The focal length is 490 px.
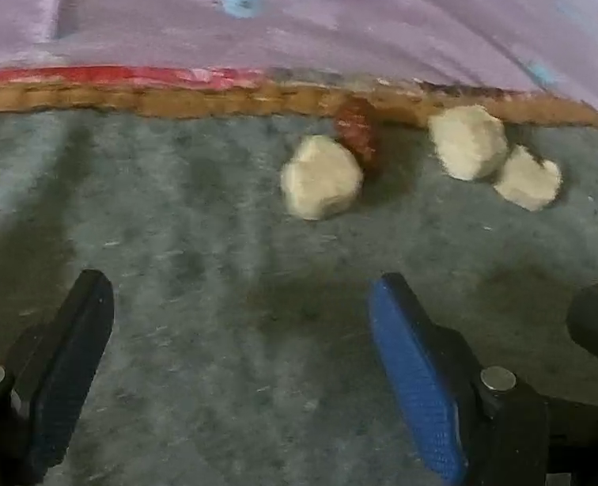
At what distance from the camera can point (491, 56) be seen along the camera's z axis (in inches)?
8.53

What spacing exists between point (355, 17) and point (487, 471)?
0.204 meters

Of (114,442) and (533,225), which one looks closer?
(114,442)

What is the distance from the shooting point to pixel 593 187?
0.193m

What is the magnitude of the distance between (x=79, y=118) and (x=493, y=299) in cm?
16.5

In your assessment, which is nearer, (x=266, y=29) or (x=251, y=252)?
(x=251, y=252)

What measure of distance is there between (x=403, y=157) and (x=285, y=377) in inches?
3.72

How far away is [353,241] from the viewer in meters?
0.167

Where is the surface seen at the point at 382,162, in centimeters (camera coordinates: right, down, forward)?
(3.2, -3.0, 18.2)

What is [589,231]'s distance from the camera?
0.185m

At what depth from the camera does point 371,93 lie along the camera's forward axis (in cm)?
19.1

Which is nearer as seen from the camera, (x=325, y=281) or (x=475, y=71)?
(x=325, y=281)

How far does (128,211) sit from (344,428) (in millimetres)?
98

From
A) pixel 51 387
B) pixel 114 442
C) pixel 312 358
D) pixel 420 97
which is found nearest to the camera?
pixel 51 387

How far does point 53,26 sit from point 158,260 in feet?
0.421

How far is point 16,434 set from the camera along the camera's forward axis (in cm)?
6.5

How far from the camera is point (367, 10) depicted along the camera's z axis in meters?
0.212

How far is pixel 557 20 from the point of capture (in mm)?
265

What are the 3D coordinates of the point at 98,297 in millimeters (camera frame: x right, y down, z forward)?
(-44, 13, 103)

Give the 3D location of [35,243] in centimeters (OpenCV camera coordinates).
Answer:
(-8.5, 0.2, 14.2)

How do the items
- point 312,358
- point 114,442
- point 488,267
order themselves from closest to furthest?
point 114,442 → point 312,358 → point 488,267

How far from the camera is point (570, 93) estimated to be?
0.751 feet
